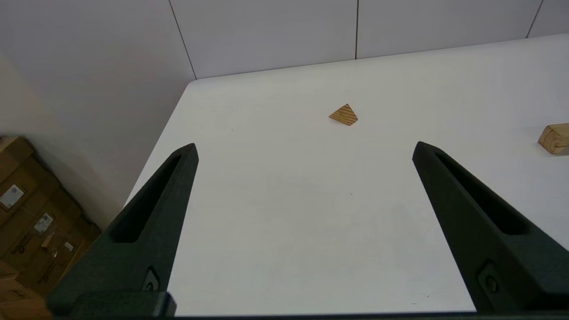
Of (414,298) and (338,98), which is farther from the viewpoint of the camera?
(338,98)

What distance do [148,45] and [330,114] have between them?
464mm

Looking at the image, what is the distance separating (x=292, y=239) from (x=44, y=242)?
41.46 inches

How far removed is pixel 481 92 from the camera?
1.722 feet

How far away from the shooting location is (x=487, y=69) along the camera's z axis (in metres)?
0.590

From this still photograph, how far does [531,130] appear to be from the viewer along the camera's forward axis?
0.429m

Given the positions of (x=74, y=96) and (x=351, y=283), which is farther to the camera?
(x=74, y=96)

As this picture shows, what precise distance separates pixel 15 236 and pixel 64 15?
0.680 metres

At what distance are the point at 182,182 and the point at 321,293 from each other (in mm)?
230

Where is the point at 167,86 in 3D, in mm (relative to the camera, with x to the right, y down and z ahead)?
(-311, -198, 737)

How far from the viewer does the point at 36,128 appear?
0.882 meters

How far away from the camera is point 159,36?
652mm

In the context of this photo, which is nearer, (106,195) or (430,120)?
(430,120)

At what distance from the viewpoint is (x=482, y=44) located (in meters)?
0.688

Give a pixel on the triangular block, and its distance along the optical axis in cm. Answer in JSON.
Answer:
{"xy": [344, 114], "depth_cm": 51.6}

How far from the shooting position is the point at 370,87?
1.930 ft

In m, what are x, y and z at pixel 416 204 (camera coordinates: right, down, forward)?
(0.157, 0.050, 0.351)

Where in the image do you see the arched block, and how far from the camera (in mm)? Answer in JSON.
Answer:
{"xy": [555, 138], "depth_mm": 376}

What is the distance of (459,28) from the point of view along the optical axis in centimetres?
66.3
